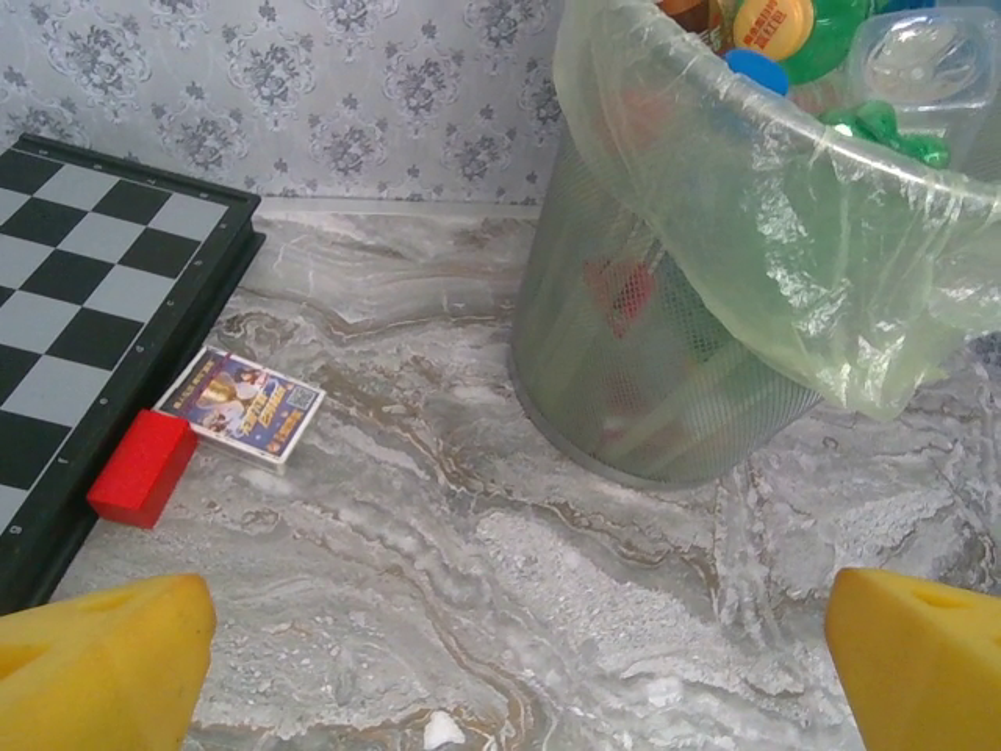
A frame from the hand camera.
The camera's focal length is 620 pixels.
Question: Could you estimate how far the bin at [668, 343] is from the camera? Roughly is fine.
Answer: ~32 cm

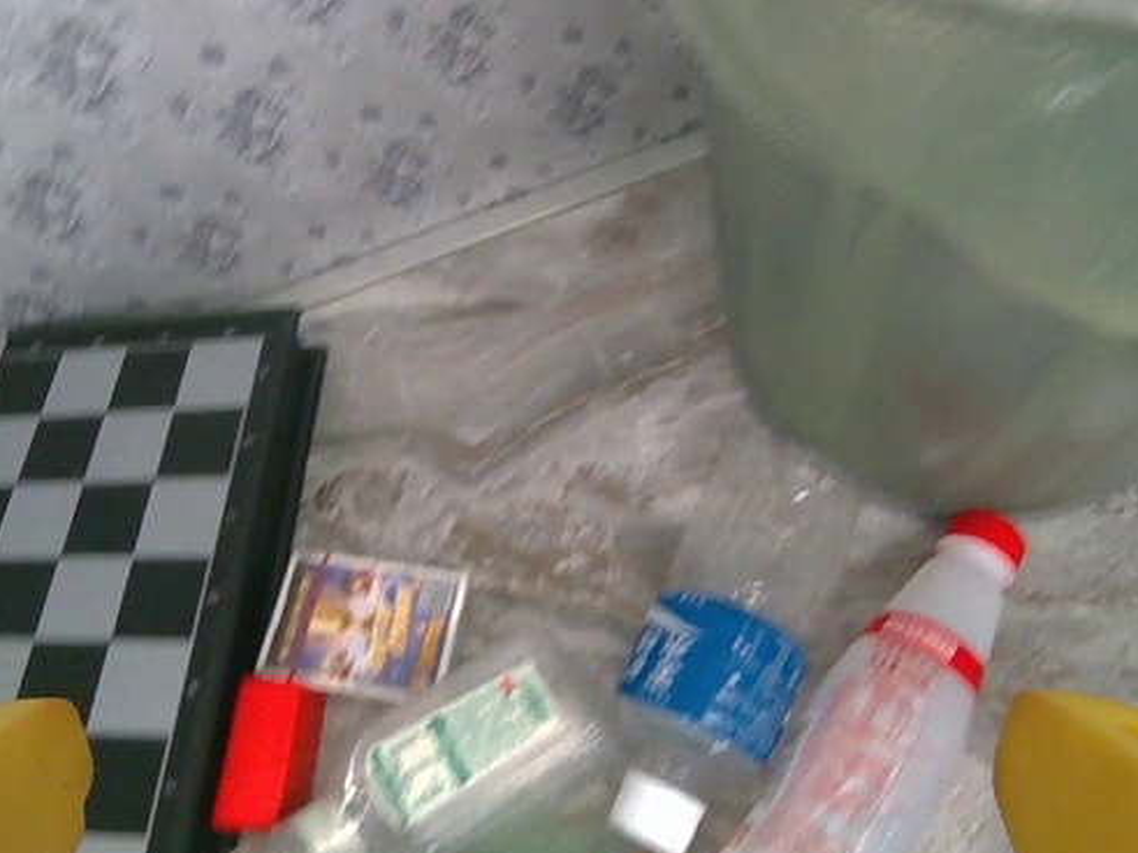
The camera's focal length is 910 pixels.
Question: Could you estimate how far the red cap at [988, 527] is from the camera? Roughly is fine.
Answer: ~37 cm

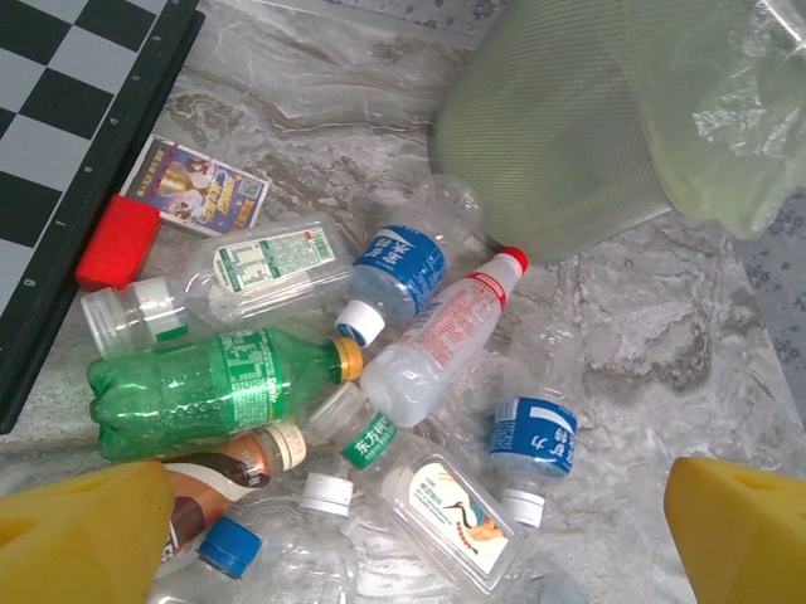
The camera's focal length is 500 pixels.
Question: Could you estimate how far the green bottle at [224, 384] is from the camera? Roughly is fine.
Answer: ~28 cm

